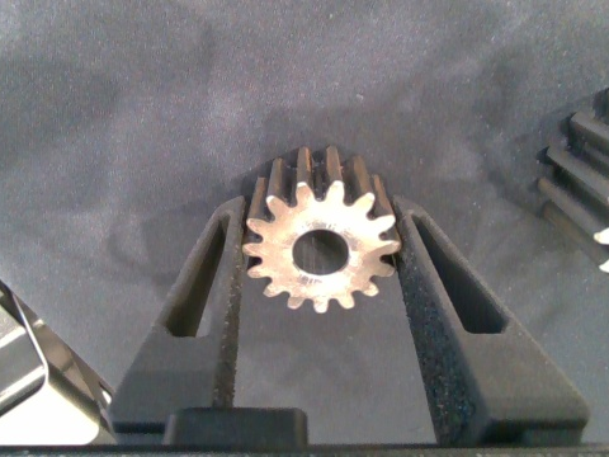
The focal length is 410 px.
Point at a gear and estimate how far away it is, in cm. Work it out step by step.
Location: (319, 213)
Edges: (249, 216), (399, 242)
Span in the image = √((399 - 249)² + (242 - 216)²) = 152 px
Real span ≈ 3.8 cm
Distance = focal length × real span / span in the image = 410 × 3.8 / 152 = 10.2 cm
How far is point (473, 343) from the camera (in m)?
0.073
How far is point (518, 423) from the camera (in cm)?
6.2
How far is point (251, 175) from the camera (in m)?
0.124
